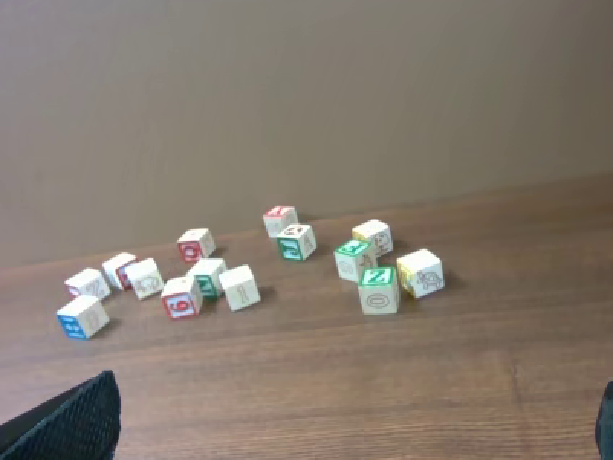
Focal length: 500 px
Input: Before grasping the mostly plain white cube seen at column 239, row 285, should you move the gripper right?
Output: no
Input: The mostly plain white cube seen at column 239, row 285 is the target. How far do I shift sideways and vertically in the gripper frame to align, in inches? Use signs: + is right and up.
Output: (-4.6, -7.1)
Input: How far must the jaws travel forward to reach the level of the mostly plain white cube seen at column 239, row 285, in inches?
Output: 13.3
